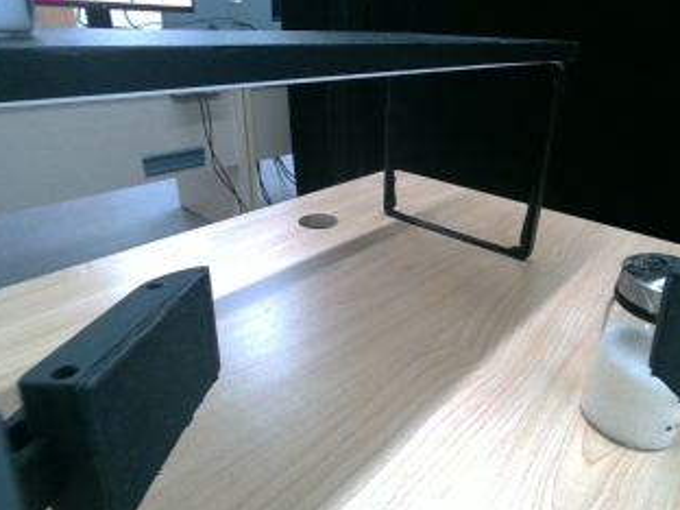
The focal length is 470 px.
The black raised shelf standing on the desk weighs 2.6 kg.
(1) Which has more distance from the camera: the surface at <426, 144> or the metal lid near <648, 277>?
Solution: The surface at <426, 144>
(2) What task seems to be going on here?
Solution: A gripper seems to be handling or reaching for a jar of white contents near a raised shelf.
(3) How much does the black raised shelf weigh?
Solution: The black raised shelf weighs 2.6 kg.
(4) Distance between the metal lid near <648, 277> and the surface at <38, 219> please
Roughly is fine.
Solution: Approximately 99 in
(5) Estimate how far the surface at <386, 328> lies from the surface at <426, 144> in the physical scene. Roughly is fine.
Solution: Approximately 44 in
(6) depth of the surface at <116, 249>
Roughly is fine.
Solution: Approximately 76 in
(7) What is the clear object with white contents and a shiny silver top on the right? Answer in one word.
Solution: Jar
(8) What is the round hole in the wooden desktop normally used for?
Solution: Passing cables through
